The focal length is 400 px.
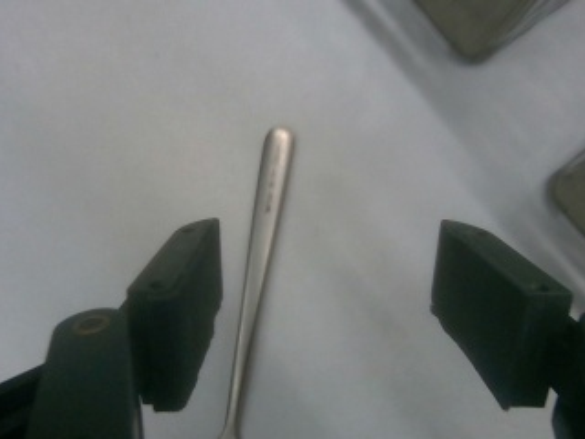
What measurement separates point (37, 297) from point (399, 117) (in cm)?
17.5

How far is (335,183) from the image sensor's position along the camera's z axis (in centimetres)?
17.1

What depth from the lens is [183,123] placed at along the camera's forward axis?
177 millimetres

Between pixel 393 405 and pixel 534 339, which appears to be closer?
pixel 534 339

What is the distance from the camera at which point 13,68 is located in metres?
0.183

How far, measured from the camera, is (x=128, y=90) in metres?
0.180

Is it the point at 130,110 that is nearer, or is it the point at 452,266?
the point at 452,266

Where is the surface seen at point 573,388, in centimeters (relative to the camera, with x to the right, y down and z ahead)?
(4.4, 2.7, 6.2)

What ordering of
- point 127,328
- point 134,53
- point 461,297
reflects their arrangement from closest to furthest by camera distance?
point 127,328, point 461,297, point 134,53

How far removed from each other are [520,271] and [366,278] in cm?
9.4

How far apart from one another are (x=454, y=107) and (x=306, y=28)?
7.5cm

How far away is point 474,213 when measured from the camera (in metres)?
0.168

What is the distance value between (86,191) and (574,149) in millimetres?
213

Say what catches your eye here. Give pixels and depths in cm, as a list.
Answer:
- fork [264,247]: 16.7 cm

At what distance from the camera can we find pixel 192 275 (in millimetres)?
77

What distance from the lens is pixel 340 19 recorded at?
17.9 centimetres

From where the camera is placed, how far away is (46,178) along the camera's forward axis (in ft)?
0.579

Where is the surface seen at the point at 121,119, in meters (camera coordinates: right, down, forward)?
(-0.077, -0.045, 0.178)
